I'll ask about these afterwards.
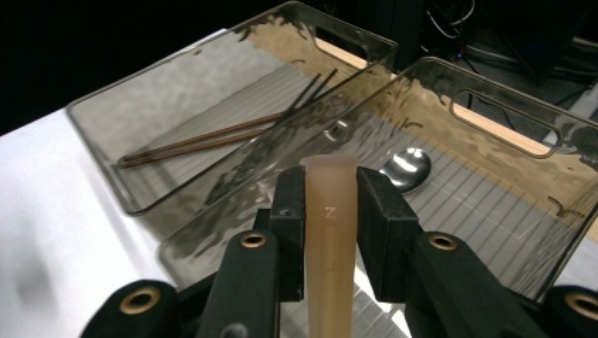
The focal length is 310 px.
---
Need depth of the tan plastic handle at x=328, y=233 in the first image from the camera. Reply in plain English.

Its depth is about 0.084 m.

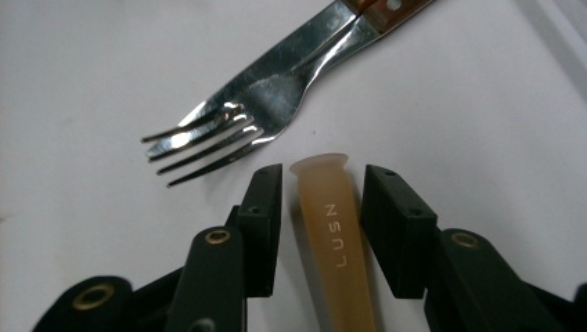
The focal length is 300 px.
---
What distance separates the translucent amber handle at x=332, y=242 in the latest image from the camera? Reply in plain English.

0.086 m, roughly.

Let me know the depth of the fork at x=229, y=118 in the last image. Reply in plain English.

Somewhere near 0.121 m.

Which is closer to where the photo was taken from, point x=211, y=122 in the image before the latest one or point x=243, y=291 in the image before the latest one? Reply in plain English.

I'd say point x=243, y=291 in the image before the latest one.

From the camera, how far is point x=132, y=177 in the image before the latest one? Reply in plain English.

The camera is 0.309 m from point x=132, y=177 in the image before the latest one.

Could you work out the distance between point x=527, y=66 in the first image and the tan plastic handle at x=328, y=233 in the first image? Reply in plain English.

I'd say 1.584 m.

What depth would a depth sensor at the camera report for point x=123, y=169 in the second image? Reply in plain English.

Its depth is about 0.120 m.

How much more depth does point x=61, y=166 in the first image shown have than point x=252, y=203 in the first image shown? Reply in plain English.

Just about 0.116 m.

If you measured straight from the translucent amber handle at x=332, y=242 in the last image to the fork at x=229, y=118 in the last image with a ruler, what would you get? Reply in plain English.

Around 0.065 m, point to point.

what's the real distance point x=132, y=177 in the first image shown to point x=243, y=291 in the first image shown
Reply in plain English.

Straight line: 0.302 m.

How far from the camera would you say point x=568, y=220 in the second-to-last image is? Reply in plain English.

I'd say 0.224 m.

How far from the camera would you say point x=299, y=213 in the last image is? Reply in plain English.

About 0.095 m from the camera.

